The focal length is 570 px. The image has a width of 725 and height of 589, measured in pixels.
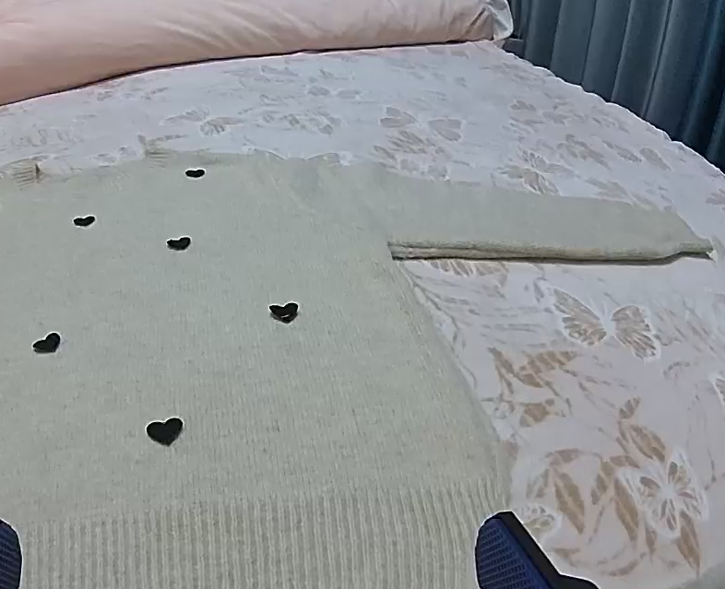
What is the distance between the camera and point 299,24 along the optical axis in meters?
1.16

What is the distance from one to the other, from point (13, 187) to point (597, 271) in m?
0.61

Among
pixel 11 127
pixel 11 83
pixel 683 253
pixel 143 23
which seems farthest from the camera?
pixel 143 23

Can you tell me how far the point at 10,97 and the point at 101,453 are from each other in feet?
2.90

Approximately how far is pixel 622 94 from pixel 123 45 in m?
1.45

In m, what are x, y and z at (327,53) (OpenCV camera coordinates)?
(-0.058, -0.547, 1.213)

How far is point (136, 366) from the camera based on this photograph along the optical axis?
0.33 metres

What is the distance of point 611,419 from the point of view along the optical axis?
14.01 inches

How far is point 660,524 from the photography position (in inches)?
11.62

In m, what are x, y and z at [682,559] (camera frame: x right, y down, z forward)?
(0.204, 0.148, 0.282)

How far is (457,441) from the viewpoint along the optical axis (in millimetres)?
319

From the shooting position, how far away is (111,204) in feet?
1.69

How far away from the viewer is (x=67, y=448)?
0.903ft

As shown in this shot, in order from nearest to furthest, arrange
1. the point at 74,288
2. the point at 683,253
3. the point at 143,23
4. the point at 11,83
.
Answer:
1. the point at 74,288
2. the point at 683,253
3. the point at 11,83
4. the point at 143,23

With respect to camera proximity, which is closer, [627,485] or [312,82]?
[627,485]

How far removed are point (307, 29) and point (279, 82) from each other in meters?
0.31

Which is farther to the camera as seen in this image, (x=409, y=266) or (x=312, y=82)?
(x=312, y=82)

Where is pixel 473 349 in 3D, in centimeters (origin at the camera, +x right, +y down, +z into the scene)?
(8.0, 3.8, 40.2)

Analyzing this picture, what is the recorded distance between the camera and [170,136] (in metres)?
0.70

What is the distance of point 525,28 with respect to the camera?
1987 millimetres

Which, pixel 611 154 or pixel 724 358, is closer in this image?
pixel 724 358

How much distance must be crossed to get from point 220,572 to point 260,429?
0.294 ft

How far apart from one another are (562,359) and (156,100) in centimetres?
72.1
